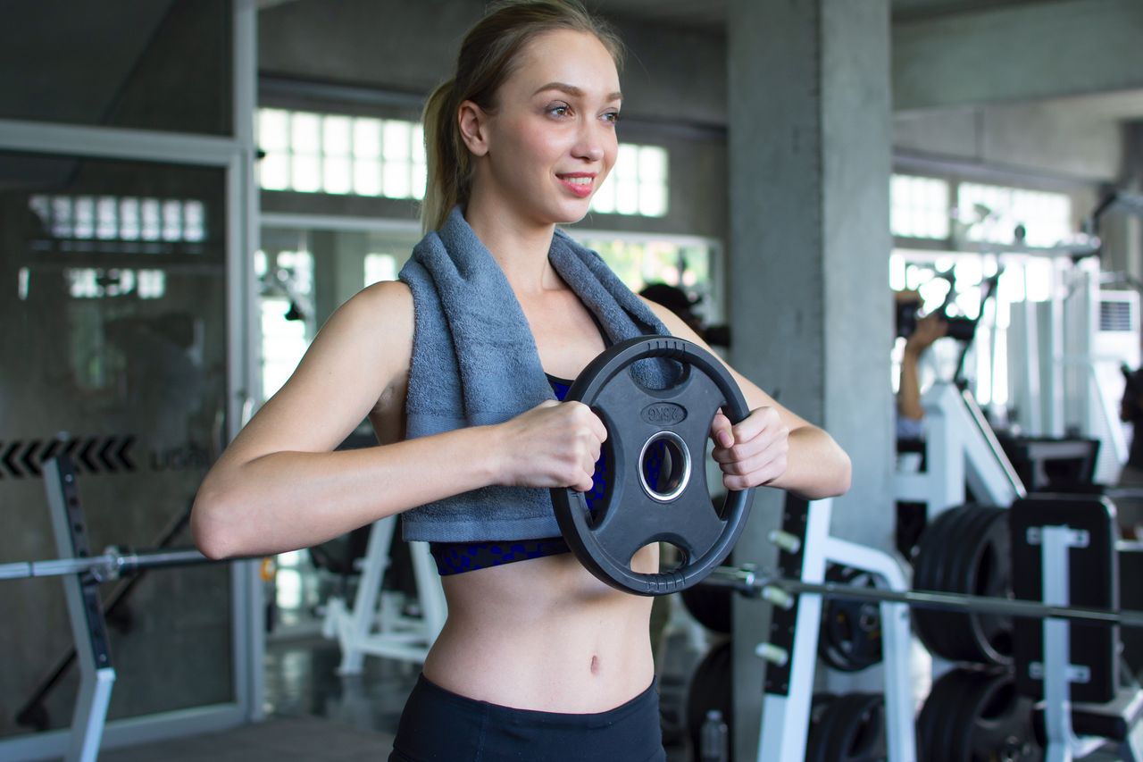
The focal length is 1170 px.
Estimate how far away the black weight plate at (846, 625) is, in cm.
317.2
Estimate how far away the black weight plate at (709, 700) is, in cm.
364.3
